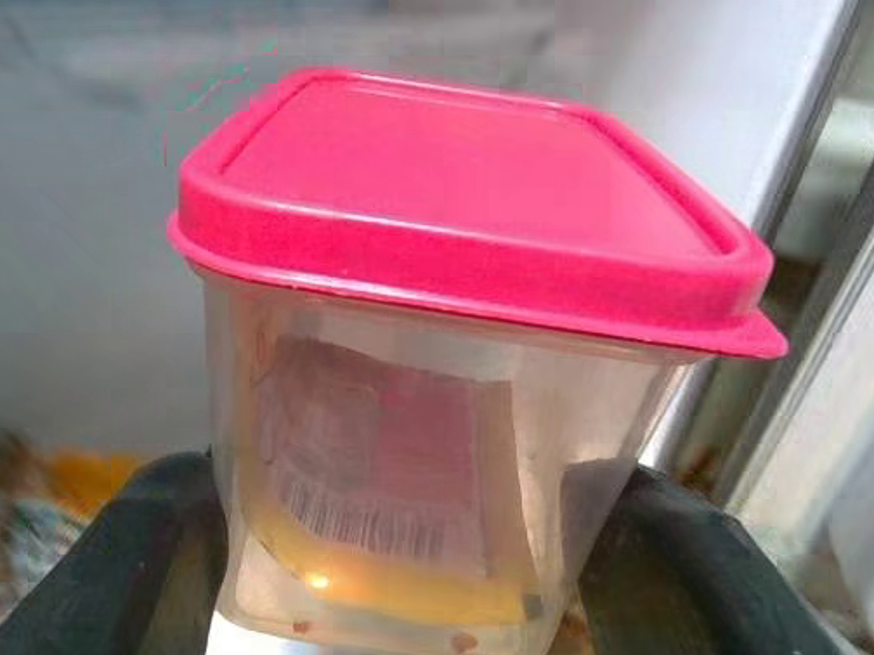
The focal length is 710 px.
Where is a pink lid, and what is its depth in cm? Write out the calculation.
Position in the image: (430, 198)
Edges: (187, 160), (763, 246)
Size in pixels = sqrt((763 - 187)^2 + (246 - 160)^2) = 582 px
Real size ≈ 5.8 cm
Depth = focal length * real size / size in pixels = 710 * 5.8 / 582 = 7.1 cm
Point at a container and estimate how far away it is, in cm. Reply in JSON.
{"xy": [469, 285], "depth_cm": 6.4}
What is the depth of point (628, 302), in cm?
6.3
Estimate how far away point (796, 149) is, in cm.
24.7
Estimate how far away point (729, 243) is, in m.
0.068
